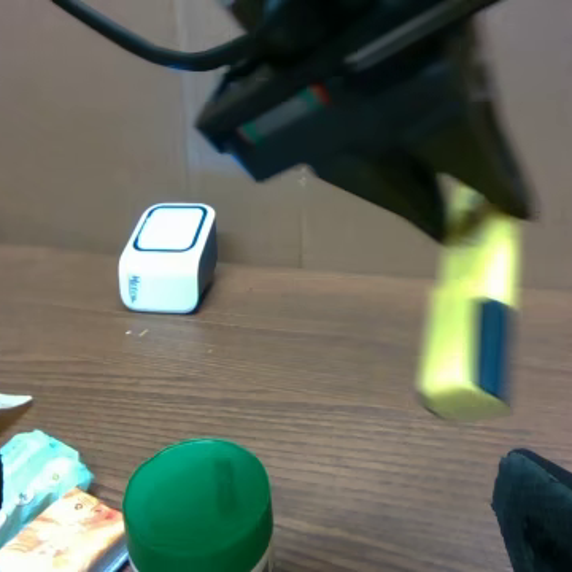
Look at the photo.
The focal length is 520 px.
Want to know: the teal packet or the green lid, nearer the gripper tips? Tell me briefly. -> Pretty sure it's the green lid.
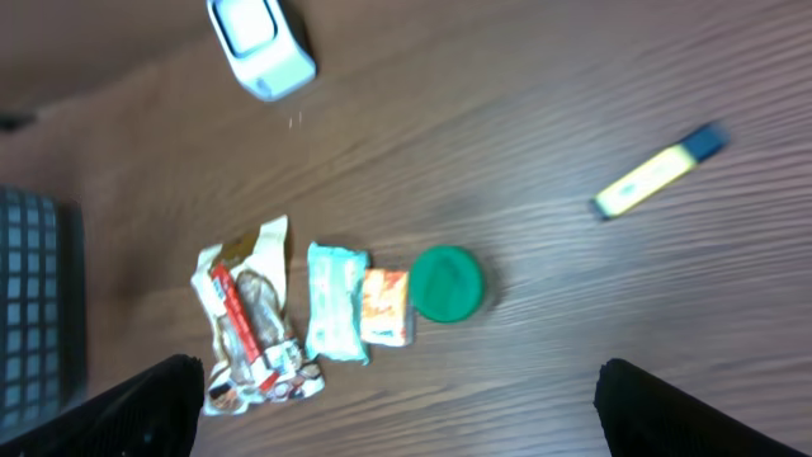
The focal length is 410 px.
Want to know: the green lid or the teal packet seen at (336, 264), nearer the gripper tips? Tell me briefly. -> Pretty sure it's the green lid.
